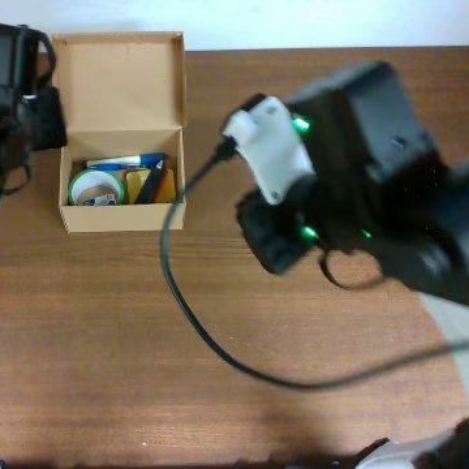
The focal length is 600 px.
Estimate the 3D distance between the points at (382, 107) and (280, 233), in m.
0.149
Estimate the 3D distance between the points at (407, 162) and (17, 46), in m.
0.340
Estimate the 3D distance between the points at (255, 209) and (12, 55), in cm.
24.9
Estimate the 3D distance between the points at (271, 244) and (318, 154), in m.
0.107
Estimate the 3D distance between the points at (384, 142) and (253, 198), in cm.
14.7
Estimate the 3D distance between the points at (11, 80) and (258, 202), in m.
0.242
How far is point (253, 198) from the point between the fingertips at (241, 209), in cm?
8.6
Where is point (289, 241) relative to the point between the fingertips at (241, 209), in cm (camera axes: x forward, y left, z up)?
-9.4, -2.5, -3.0
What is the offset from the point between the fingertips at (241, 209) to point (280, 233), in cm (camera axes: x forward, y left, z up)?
-9.8, -1.7, -2.4
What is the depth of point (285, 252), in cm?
47.9
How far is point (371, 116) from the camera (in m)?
0.351
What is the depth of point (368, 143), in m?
0.352
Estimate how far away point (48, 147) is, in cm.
65.4
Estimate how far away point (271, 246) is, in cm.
47.4
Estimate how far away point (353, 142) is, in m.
0.364
